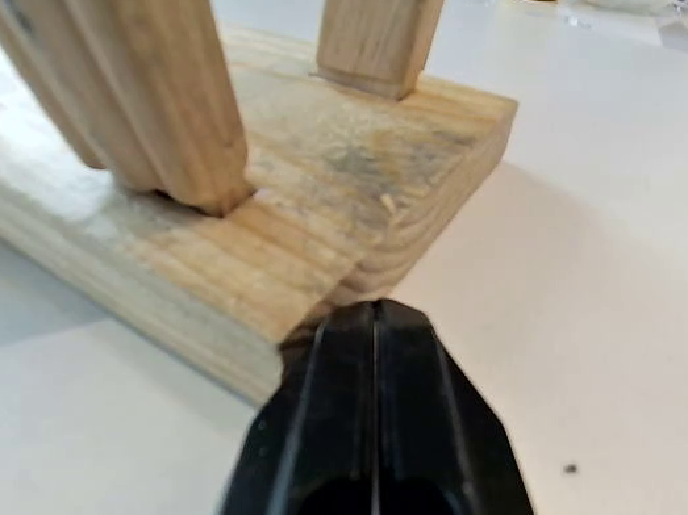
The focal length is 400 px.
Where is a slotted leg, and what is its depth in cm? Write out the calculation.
Pixel: (382, 7)
Opposite edges: (322, 17), (433, 33)
Span in pixels = sqrt((433 - 322)**2 + (33 - 17)**2) = 112 px
Physical span ~ 4.4 cm
Depth = focal length * physical span / span in pixels = 400 * 4.4 / 112 = 15.7 cm
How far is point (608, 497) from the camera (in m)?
0.09
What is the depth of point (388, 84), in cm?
16.1
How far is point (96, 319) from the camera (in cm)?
10.8
